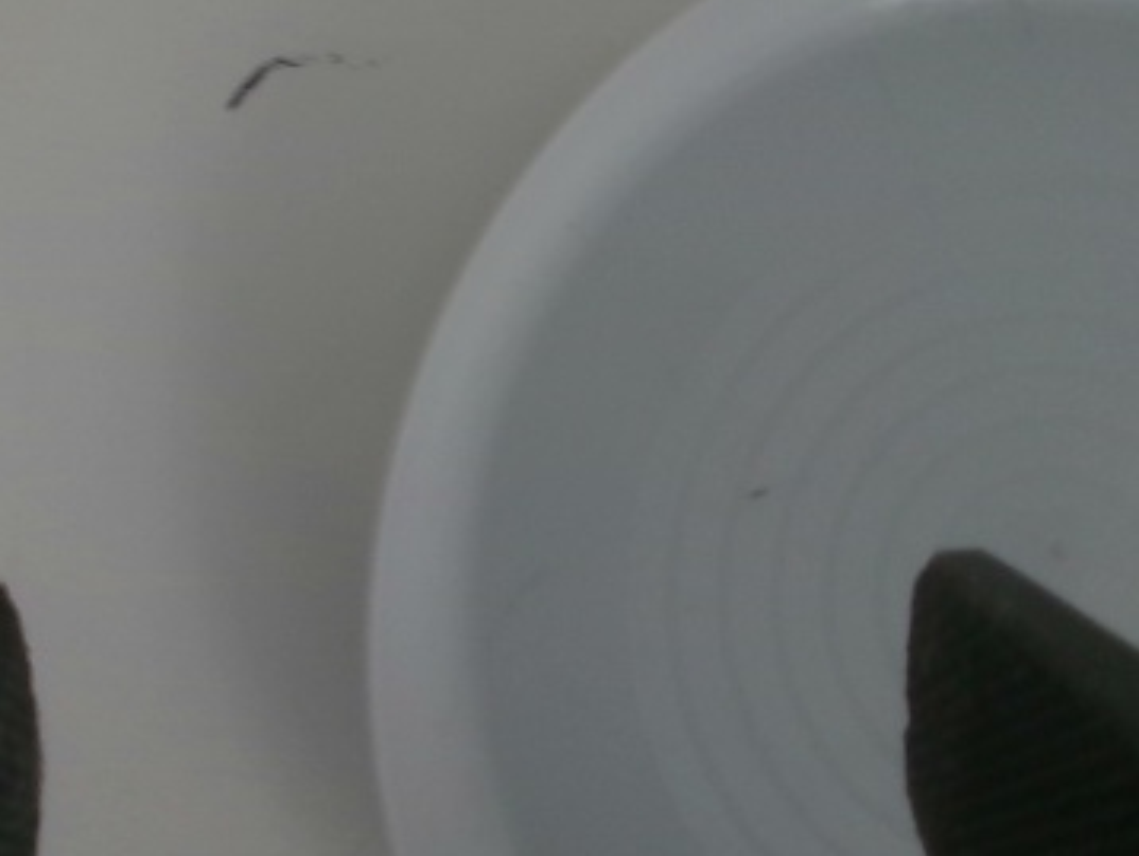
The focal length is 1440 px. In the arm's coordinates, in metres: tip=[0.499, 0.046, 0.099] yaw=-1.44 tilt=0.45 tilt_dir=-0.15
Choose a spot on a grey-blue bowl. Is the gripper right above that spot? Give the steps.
Grey-blue bowl: at (943, 348)
Where the gripper would land: (407, 566)
Offset right in the image ~ 0.075 m
Offset up in the image ~ 0.025 m
Image right, in the arm's axes = (cos(yaw), sin(yaw)) = (cos(-1.44), sin(-1.44)) = (0.130, -0.991)
Image up, in the arm's axes = (-sin(yaw), cos(yaw)) = (0.991, 0.130)
Move = offset right * image right + offset up * image up = 0.075 * (0.130, -0.991) + 0.025 * (0.991, 0.130) = (0.035, -0.071) m
Target = tip + move = (0.499, 0.046) + (0.035, -0.071) = (0.534, -0.025) m
Distance to move = sqrt(0.035**2 + (-0.071)**2) = 0.079 m
Lined up (within 0.02 m)? 0.079 >= 0.02, so no
